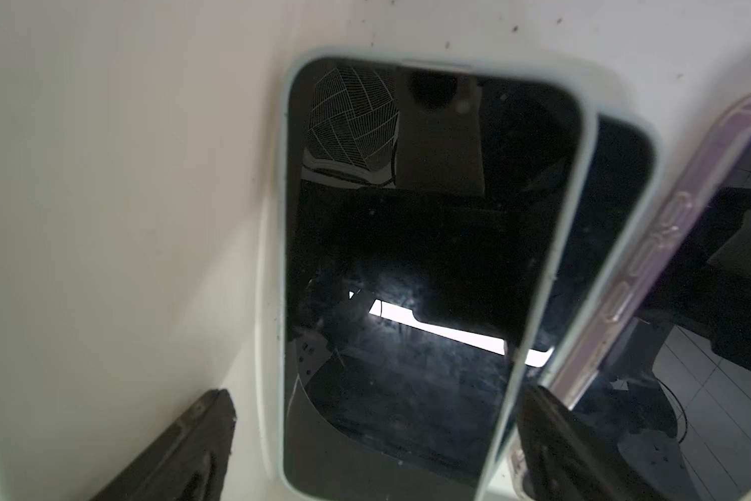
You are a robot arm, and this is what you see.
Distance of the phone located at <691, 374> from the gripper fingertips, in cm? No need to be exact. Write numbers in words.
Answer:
Eleven centimetres
